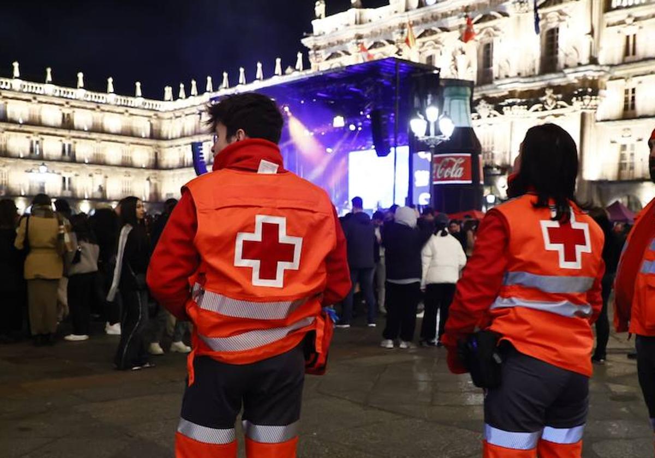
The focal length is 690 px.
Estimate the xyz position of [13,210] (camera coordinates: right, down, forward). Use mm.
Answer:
(-3637, -212, 8023)

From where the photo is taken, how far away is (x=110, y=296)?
6379mm

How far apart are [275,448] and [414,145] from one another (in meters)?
17.6

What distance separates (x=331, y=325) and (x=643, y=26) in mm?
31344

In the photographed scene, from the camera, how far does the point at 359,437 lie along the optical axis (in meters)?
4.35

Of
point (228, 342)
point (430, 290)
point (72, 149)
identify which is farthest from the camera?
point (72, 149)

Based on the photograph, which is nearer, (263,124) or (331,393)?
(263,124)

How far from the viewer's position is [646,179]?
29.0 m

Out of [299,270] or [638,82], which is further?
[638,82]

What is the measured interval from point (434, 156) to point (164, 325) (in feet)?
47.6

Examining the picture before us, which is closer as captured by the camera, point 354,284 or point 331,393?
point 331,393

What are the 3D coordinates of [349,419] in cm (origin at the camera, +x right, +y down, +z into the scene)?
(15, 132, 479)

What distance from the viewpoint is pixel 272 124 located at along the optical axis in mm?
2492

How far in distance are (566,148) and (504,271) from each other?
53 centimetres

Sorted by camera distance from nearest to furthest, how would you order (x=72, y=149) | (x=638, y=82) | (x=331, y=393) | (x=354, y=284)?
1. (x=331, y=393)
2. (x=354, y=284)
3. (x=638, y=82)
4. (x=72, y=149)

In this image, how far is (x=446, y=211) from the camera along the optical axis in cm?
2056

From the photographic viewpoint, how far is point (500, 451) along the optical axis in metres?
2.47

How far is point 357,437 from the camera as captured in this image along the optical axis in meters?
4.36

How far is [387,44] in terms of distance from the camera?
126ft

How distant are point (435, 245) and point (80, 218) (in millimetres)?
4328

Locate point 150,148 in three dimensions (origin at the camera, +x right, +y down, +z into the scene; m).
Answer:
(-16.77, -7.65, 65.69)

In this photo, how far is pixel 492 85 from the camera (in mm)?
33938

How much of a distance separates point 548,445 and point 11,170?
58.2m
